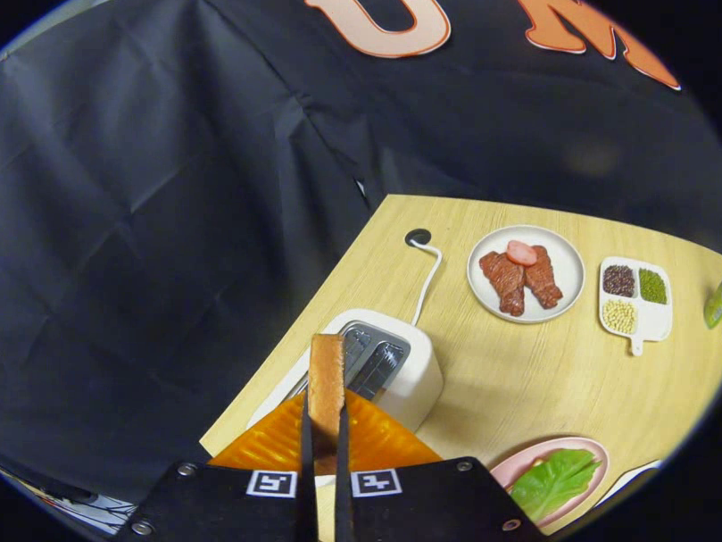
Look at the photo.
Depth-wise, which is further back, the spot at pixel [499, 411] or the spot at pixel [405, 263]? Format: JSON -> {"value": "spot at pixel [405, 263]"}
How far into the scene is the spot at pixel [136, 334], counting from the camera in meters? Format: JSON -> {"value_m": 0.599}
Which is the closer of the two, the spot at pixel [269, 137] or the spot at pixel [168, 208]? Format: JSON -> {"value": "spot at pixel [168, 208]"}
